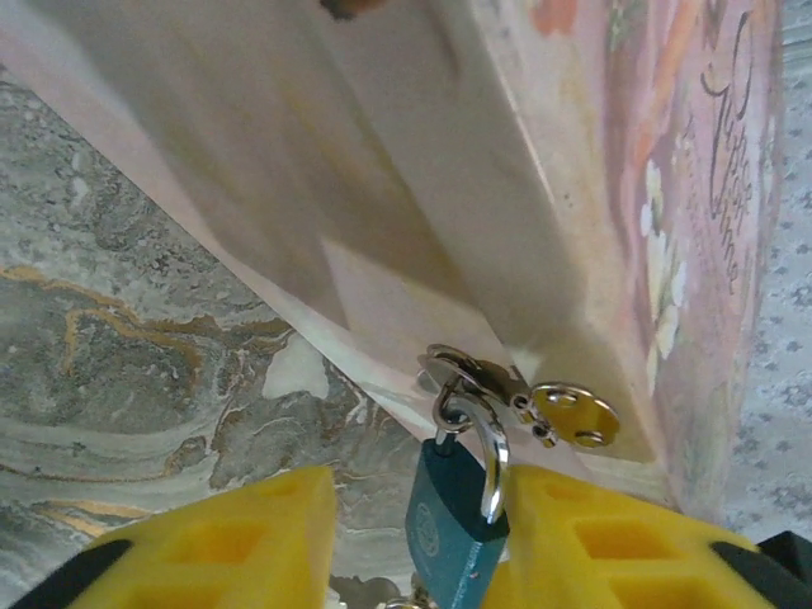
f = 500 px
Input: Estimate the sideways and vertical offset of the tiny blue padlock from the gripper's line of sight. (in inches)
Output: right 0.3 in, down 0.2 in
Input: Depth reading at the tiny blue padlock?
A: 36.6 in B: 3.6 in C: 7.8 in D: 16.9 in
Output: B
